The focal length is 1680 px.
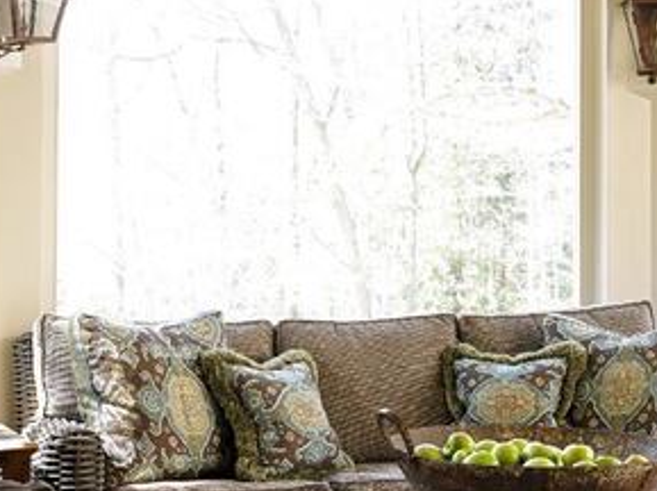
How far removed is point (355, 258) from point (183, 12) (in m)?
1.04

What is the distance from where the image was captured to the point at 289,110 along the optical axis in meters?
5.90

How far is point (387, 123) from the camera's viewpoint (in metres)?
6.02

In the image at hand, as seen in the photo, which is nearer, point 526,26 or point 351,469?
point 351,469

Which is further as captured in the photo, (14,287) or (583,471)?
(14,287)

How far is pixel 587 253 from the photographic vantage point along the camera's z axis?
6.16m

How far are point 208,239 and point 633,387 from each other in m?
1.53

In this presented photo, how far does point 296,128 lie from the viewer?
5908mm

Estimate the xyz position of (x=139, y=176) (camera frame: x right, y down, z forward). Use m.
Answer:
(-0.63, -0.23, 5.70)

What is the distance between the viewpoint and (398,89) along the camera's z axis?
19.8ft

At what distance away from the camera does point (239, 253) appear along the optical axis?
5810mm

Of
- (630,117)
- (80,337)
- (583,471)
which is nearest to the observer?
(583,471)

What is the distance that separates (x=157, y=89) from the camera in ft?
18.8

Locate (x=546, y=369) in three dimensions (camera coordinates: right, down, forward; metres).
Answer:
(0.70, 0.40, 5.32)

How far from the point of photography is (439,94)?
6.09m

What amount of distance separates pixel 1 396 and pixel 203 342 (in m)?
0.72

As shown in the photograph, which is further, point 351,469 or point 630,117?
point 630,117

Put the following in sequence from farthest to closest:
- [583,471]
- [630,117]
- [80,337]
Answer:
[630,117]
[80,337]
[583,471]

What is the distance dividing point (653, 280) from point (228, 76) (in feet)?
5.66

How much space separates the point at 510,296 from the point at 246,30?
4.44ft

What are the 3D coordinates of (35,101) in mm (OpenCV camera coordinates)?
(-935, -460, 5462)

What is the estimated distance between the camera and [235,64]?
584 centimetres

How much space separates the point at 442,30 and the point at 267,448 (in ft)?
6.34
